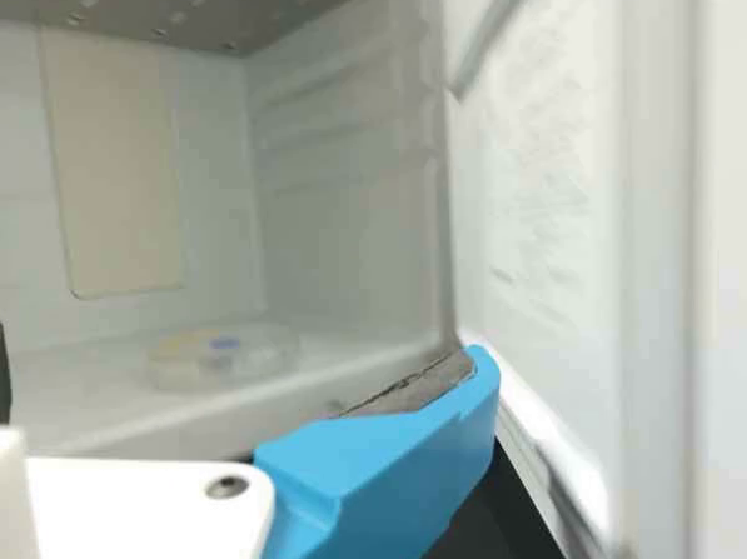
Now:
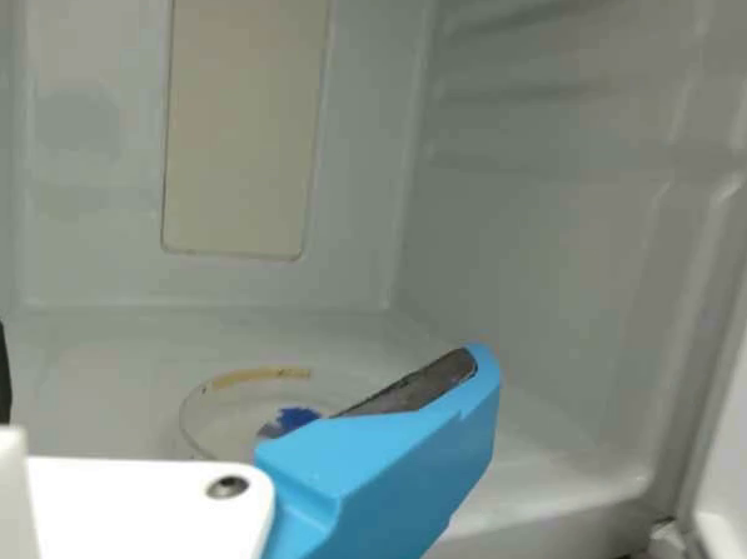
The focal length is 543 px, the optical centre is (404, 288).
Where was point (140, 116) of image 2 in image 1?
[36, 200]
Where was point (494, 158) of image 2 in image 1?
[311, 180]
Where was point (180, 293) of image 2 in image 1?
[94, 329]
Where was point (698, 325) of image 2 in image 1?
[437, 241]
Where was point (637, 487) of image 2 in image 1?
[432, 340]
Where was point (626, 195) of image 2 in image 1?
[388, 183]
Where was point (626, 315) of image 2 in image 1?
[405, 250]
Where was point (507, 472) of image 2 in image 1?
[358, 351]
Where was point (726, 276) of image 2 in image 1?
[441, 211]
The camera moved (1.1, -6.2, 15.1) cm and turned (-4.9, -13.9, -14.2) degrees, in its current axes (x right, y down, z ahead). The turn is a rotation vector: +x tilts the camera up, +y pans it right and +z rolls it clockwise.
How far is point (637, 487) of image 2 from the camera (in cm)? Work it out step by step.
Same point in image 1: (432, 340)
Lens distortion: small
With the camera's turn undone = (432, 340) rotated by (4.9, 13.9, 14.2) degrees = (558, 317)
Disparity in y = 317 - 487 = -170 px
Pixels from centre = 317 - 288 = 29 px
Depth = (focal length * move down - pixels from centre * move ahead) / disparity = (543 * (-6.2) - 29 * 15.1) / (-170) = (-3366.6 - 437.9) / (-170) = -3804.5 / (-170) = 22.4 cm
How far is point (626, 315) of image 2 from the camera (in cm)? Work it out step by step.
Same point in image 1: (405, 250)
Lens distortion: small
With the camera's turn undone = (405, 250) rotated by (4.9, 13.9, 14.2) degrees = (555, 219)
Disparity in y = 219 - 315 = -96 px
Pixels from centre = 219 - 288 = -69 px
Depth = (focal length * move down - pixels from centre * move ahead) / disparity = (543 * (-6.2) - (-69) * 15.1) / (-96) = (-3366.6 - (-1041.9)) / (-96) = -2324.7 / (-96) = 24.2 cm
